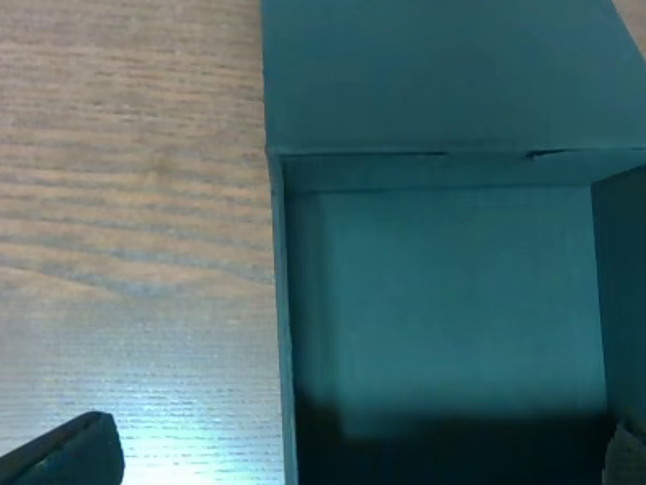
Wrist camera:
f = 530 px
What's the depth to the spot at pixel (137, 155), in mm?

About 305 mm

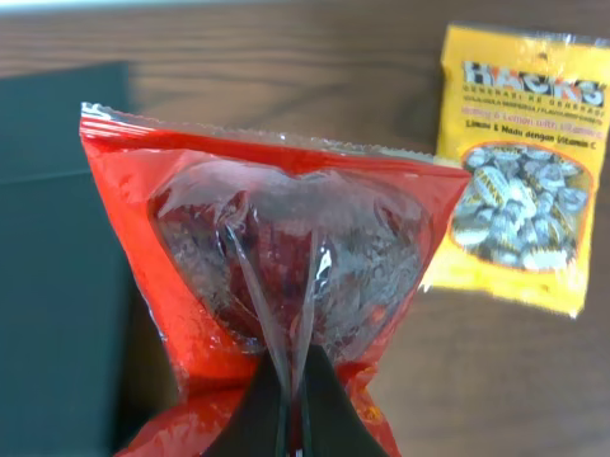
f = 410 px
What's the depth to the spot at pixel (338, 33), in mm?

About 291 mm

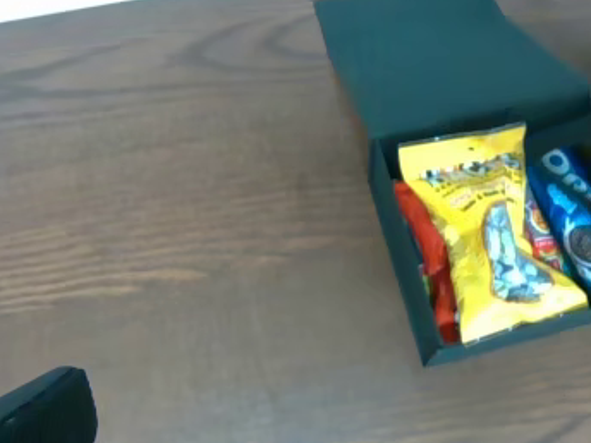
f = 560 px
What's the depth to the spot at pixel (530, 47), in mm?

About 528 mm

